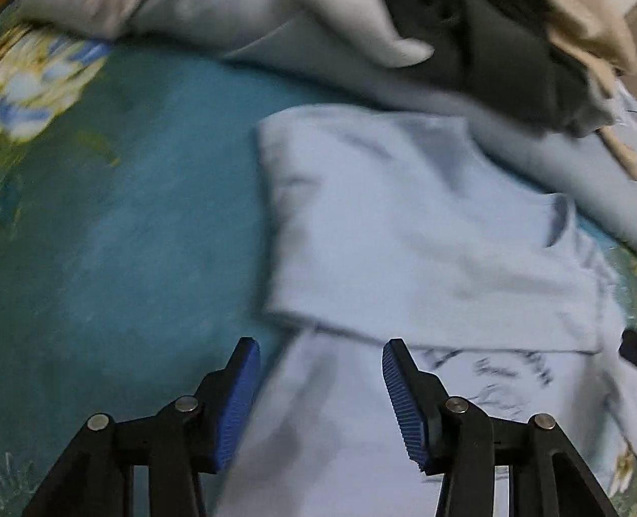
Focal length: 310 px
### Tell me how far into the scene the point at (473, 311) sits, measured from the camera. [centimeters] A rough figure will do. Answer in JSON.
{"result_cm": 18}

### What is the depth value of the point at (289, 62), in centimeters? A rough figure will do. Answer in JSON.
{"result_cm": 20}

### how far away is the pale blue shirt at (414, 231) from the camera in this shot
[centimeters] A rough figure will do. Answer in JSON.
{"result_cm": 18}

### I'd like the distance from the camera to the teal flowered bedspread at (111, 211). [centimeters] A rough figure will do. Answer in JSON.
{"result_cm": 15}

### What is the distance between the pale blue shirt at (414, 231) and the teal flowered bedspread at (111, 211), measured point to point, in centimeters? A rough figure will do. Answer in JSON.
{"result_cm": 18}

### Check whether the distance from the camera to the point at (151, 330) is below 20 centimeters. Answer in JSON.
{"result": true}

